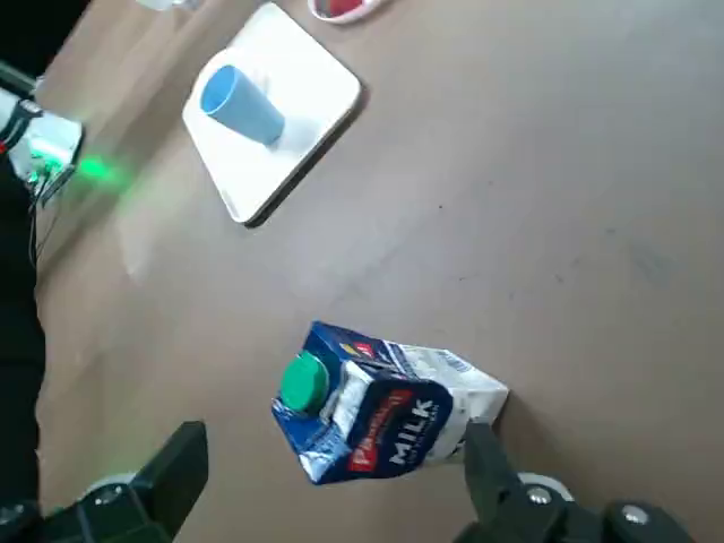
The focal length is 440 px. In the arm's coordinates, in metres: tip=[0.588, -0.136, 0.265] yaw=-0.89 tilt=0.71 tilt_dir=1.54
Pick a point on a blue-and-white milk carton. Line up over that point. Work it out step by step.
Blue-and-white milk carton: pixel (384, 413)
Where the gripper would land: (527, 422)
Gap right in the picture: about -0.033 m
Gap up in the picture: about 0.006 m
Picture right, in the arm's axes = (cos(yaw), sin(yaw)) = (cos(-0.89), sin(-0.89)) = (0.629, -0.777)
Picture up, in the arm's axes = (-sin(yaw), cos(yaw)) = (0.777, 0.629)
Move = gap right * picture right + gap up * picture up = -0.033 * (0.629, -0.777) + 0.006 * (0.777, 0.629) = (-0.016, 0.029) m
Target = tip + move = (0.588, -0.136) + (-0.016, 0.029) = (0.572, -0.107) m
Length of the move = sqrt((-0.016)^2 + 0.029^2) = 0.033 m
Lined up to begin with (within 0.02 m)? 0.033 >= 0.02, so no
